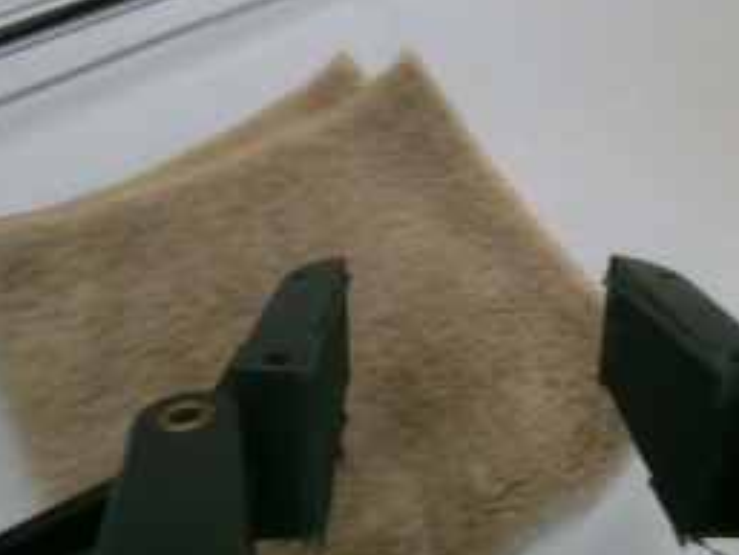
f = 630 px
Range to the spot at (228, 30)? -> It's roughly 22.2 centimeters from the lens.
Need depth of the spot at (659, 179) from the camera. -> About 19.7 centimeters.
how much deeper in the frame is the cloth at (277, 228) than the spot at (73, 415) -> Roughly 3.4 centimeters.
